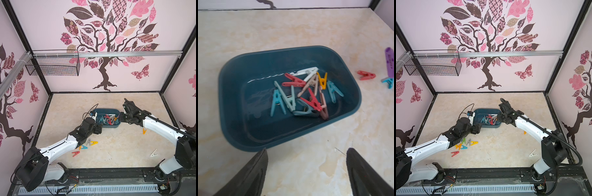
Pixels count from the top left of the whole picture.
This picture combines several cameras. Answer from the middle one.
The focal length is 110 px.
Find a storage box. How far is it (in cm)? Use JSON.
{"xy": [232, 101], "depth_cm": 19.3}
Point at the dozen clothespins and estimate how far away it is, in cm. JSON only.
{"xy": [310, 91], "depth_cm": 24.2}
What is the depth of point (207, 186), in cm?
16.3
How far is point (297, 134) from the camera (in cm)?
15.9
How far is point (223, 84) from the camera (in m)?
0.18
